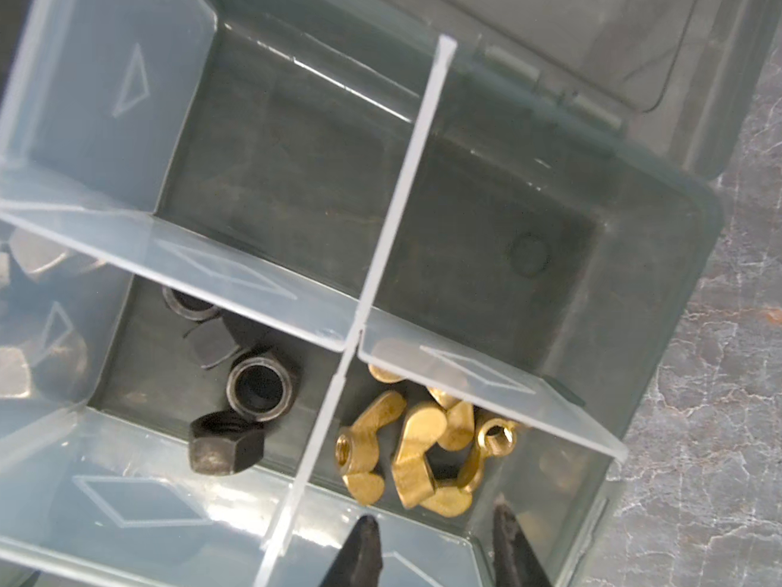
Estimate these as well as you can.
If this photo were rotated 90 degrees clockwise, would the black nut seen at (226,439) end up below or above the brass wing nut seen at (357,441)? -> above
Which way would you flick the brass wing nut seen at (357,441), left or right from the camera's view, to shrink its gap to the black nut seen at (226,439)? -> left
